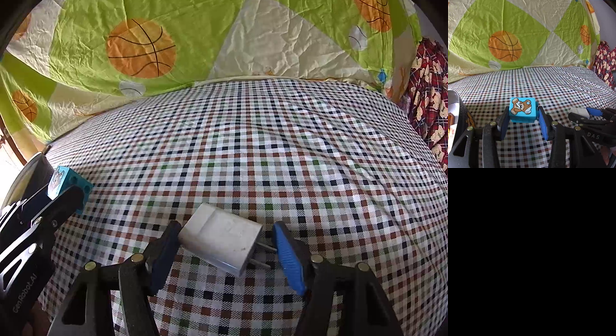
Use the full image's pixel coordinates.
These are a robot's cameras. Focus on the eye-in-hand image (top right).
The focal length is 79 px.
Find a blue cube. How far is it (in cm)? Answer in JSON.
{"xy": [521, 109], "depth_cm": 10.8}
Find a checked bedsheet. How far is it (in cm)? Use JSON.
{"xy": [539, 84], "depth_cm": 29.4}
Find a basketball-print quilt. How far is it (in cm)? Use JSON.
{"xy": [505, 46], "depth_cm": 31.7}
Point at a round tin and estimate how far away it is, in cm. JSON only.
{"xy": [460, 103], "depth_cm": 11.8}
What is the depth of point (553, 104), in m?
0.21
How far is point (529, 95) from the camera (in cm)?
24.4
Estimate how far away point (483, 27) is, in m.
0.23
